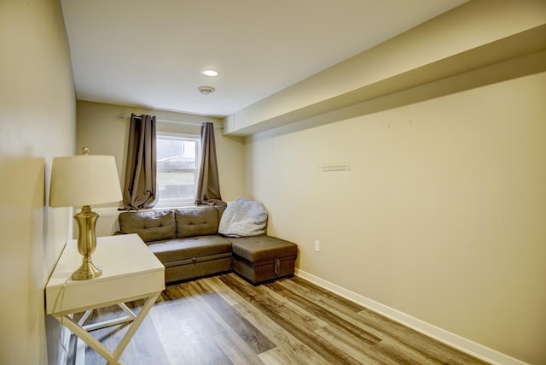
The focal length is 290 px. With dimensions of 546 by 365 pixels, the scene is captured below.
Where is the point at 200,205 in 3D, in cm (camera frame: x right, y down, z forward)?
(-116, 37, 460)

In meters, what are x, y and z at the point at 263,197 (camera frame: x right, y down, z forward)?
(-0.16, 0.24, 4.52)

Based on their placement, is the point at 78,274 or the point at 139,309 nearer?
the point at 78,274

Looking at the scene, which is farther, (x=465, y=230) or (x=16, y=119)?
(x=465, y=230)

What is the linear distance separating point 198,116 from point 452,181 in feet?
12.2

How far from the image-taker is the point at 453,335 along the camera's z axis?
218cm

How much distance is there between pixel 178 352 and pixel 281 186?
2.43m

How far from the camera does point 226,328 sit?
2.46 meters

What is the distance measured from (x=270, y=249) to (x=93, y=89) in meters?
2.79

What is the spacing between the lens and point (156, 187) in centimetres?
420

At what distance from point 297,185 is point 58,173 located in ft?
9.20

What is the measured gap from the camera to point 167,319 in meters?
2.62

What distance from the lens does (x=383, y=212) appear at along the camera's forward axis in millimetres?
2697

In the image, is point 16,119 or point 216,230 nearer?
point 16,119

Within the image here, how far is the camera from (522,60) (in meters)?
1.86

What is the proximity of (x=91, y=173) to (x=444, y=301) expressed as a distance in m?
2.57

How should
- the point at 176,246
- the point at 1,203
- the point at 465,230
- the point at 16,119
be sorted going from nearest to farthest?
the point at 1,203 < the point at 16,119 < the point at 465,230 < the point at 176,246

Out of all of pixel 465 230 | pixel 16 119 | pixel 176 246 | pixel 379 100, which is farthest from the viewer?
pixel 176 246

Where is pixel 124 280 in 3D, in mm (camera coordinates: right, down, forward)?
(-812, 535, 1558)

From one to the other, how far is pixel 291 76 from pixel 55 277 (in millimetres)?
2506

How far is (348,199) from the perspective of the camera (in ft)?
9.98

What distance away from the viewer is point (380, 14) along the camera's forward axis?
1837 millimetres

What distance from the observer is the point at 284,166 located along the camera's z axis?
4.01 metres
